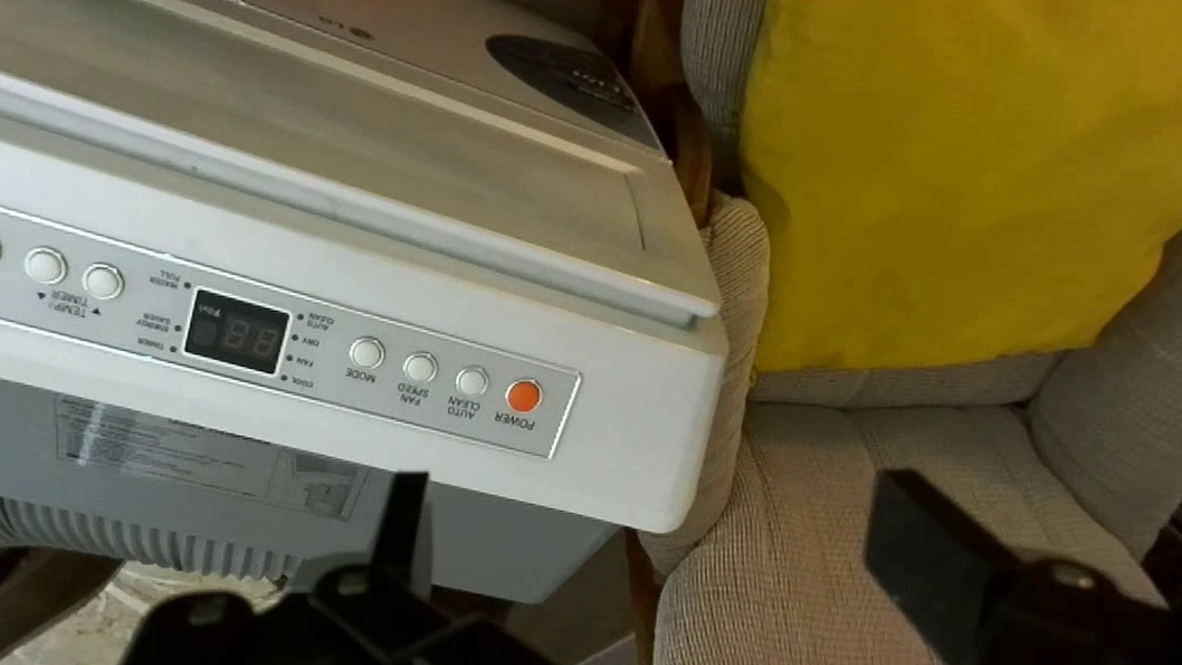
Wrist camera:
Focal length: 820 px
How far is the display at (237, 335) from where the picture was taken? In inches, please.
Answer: 14.4 inches
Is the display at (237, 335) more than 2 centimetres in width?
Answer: Yes
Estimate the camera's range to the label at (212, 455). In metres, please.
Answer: 0.423 metres
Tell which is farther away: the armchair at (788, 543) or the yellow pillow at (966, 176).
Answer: The armchair
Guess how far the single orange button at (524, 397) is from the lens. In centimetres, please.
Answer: 39.8 centimetres
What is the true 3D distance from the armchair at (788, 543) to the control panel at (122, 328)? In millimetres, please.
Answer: 647 millimetres
